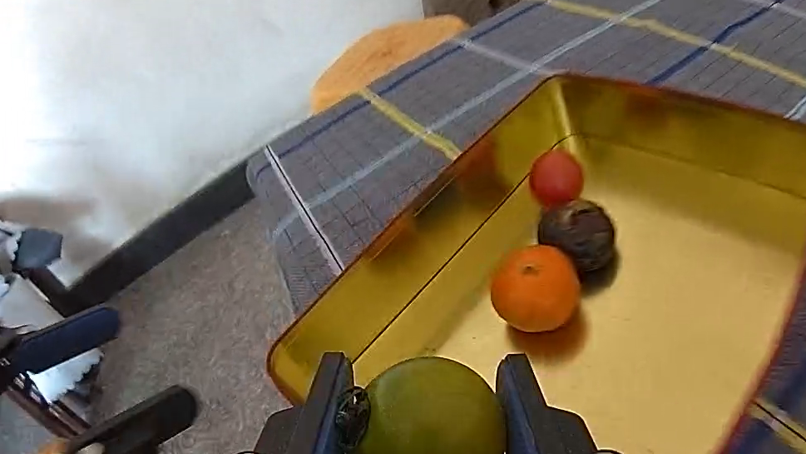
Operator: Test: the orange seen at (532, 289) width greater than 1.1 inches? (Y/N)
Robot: Y
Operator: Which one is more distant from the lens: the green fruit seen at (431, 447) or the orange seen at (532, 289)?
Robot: The orange is farther.
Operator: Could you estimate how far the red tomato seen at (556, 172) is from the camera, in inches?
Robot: 10.3 inches.
